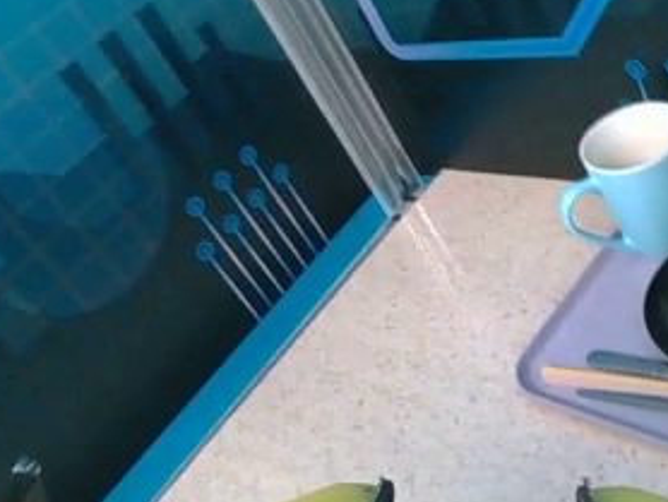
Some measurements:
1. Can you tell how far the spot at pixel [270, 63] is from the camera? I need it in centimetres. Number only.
92.7
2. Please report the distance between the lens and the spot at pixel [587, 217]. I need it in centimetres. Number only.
78.5
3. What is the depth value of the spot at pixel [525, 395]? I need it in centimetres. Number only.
68.9
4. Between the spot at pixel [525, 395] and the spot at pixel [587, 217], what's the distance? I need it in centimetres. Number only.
18.2
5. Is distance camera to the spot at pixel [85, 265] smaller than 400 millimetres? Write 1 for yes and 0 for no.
0
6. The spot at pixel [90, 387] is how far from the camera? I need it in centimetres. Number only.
85.1
